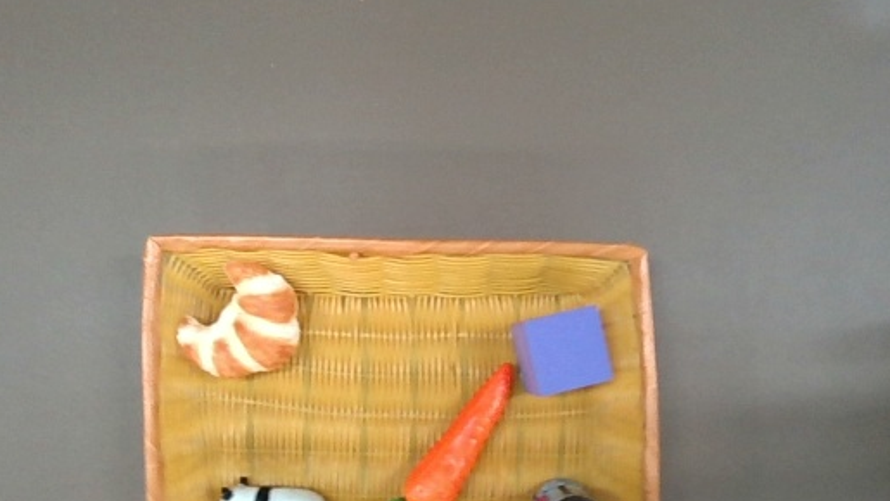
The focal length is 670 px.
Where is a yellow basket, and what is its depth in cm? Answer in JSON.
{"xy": [405, 318], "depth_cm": 58.1}
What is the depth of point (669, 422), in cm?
59.1
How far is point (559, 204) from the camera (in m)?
0.590
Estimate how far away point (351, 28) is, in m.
0.587
